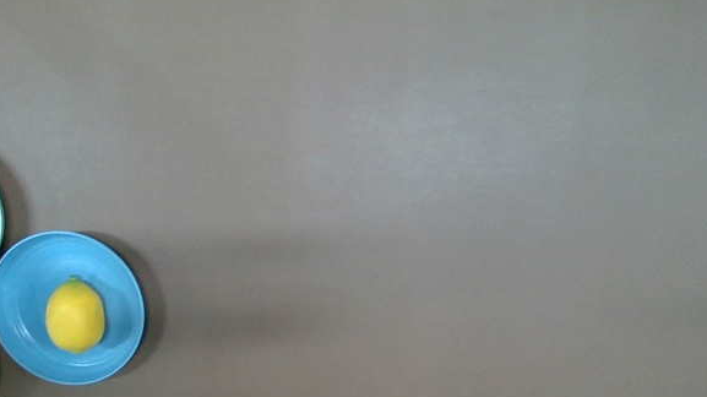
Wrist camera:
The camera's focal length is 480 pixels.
Prompt: With 12 o'clock as straight ahead, which is closer to the direction of the blue plate at pixel (42, 261) for a viewer in front of the camera looking back at it: 9 o'clock or 3 o'clock?
Response: 3 o'clock

Prompt: Placing ten identical items end to end, which would make the shorter row: ten of the blue plate at pixel (42, 261) or the lemon at pixel (75, 305)?
Response: The lemon

Prompt: Drag the blue plate at pixel (42, 261) horizontally toward the nearest side edge of the frame. Which of its sides is at the back, right or left?
Response: Right

